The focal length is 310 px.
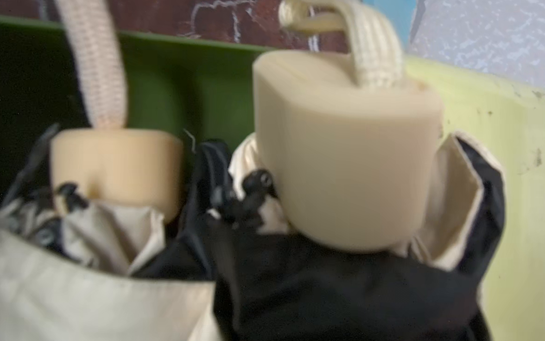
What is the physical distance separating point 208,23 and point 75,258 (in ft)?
0.903

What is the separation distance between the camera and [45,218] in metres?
0.075

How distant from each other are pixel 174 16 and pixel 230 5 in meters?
0.060

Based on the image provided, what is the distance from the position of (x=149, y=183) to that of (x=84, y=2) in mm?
40

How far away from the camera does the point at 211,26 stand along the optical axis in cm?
30.4

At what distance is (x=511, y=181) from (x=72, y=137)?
0.176 metres

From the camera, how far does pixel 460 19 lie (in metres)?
0.454

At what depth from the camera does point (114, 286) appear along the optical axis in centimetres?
6.8

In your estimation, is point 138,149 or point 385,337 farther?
point 138,149

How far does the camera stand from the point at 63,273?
0.068 metres

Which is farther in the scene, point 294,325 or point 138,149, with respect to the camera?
point 138,149

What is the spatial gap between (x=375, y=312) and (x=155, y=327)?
0.046 metres

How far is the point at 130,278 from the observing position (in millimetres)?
70

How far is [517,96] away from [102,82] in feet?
0.638

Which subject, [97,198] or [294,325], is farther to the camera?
[97,198]

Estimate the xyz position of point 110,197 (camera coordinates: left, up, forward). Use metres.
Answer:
(0.035, -0.005, 0.078)

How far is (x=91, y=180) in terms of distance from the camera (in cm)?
7.7

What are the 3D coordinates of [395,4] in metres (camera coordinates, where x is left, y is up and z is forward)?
(-0.199, 0.249, 0.465)

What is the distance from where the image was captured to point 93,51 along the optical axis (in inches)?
3.06

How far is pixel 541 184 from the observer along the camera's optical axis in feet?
0.536

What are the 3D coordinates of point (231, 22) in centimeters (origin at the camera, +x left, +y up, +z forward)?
(3.9, 13.8, 31.6)
